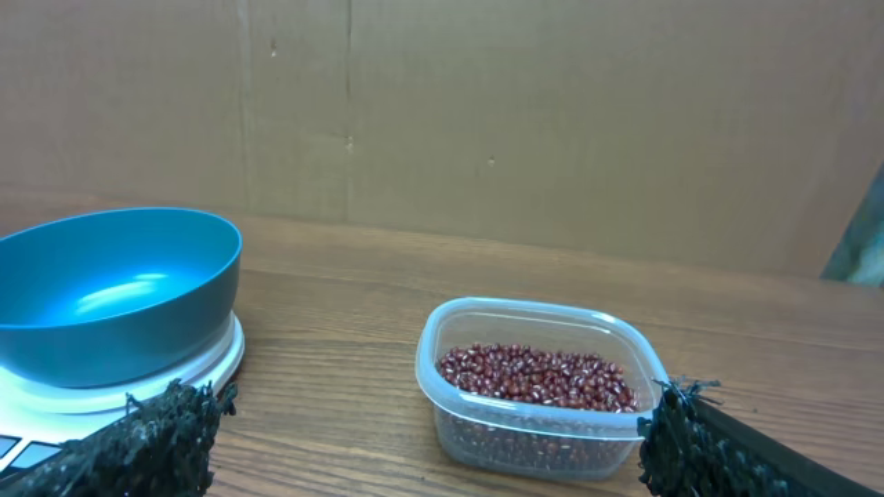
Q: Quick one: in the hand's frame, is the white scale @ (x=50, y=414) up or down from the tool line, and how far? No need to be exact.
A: down 14 centimetres
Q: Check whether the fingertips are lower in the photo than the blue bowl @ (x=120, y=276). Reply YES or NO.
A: YES
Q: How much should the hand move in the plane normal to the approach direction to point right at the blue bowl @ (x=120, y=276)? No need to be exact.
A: left 27 centimetres / down 11 centimetres
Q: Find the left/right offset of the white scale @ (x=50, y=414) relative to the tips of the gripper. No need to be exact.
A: left 24 centimetres
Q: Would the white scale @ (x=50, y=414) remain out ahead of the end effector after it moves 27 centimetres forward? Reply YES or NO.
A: NO
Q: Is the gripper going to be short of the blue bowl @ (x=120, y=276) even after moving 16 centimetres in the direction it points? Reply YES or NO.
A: YES
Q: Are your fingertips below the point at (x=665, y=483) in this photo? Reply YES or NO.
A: NO
